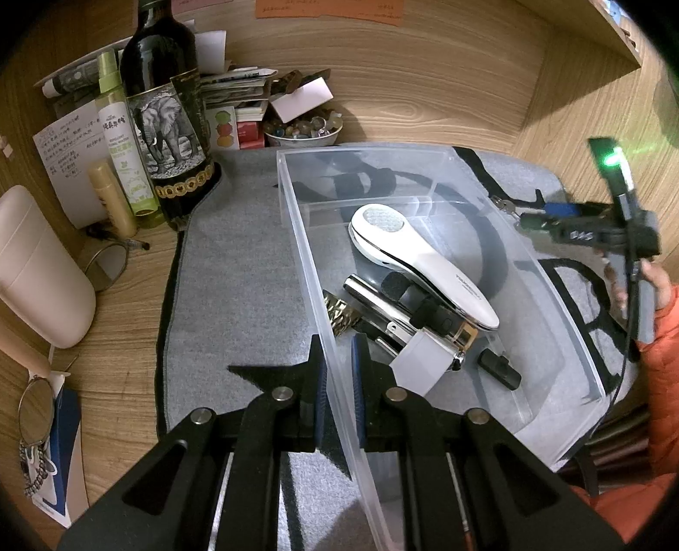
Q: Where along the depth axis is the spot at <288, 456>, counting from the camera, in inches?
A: 5.3 in.
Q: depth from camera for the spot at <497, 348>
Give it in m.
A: It's about 0.190 m away.
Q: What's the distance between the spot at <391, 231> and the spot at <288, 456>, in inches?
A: Just about 7.0 in.
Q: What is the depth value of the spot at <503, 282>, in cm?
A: Roughly 19.4 cm from the viewpoint.
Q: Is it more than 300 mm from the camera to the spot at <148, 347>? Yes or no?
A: no
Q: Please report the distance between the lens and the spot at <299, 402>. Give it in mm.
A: Maybe 76 mm.
